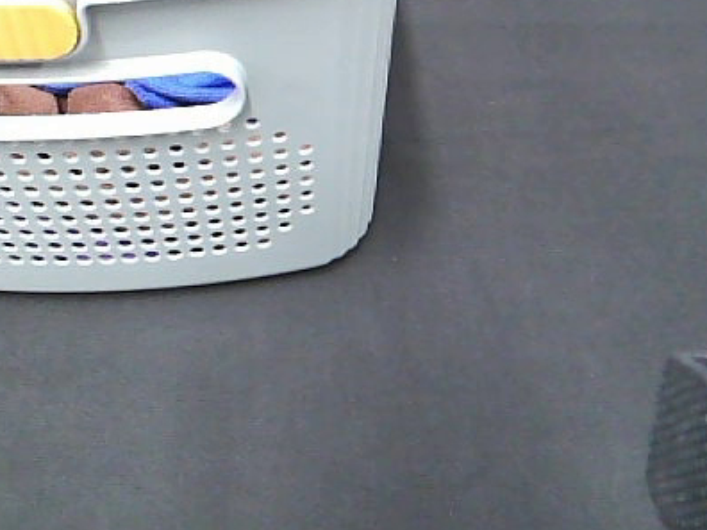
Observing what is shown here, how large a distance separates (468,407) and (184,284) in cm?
14.6

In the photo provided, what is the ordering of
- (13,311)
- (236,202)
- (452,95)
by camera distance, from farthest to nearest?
(452,95) → (13,311) → (236,202)

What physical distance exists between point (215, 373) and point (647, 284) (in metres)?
0.210

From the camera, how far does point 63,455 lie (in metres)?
0.380

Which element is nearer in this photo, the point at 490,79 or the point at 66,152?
the point at 66,152

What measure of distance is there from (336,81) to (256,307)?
0.140 m

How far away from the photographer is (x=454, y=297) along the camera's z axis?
43.1 cm

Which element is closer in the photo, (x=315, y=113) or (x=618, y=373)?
(x=315, y=113)

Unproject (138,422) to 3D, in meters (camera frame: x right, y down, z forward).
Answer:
(-0.094, 0.069, 0.390)

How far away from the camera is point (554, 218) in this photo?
18.08 inches

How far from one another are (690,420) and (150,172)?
264mm

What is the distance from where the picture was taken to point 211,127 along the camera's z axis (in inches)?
12.76

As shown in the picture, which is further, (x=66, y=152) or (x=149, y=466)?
(x=149, y=466)

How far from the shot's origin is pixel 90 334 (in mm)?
414

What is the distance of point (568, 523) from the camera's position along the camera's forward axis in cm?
37.0

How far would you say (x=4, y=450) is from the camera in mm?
380

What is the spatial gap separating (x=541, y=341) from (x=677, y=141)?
156mm

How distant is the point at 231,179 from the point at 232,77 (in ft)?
0.198

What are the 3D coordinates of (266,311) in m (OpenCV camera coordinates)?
(-0.042, 0.022, 0.424)

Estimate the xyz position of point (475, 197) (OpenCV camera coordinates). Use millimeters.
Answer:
(64, -36, 468)

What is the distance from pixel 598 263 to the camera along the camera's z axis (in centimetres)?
44.3

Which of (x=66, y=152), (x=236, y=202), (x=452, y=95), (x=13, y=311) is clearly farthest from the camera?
(x=452, y=95)

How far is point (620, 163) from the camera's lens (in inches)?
18.96
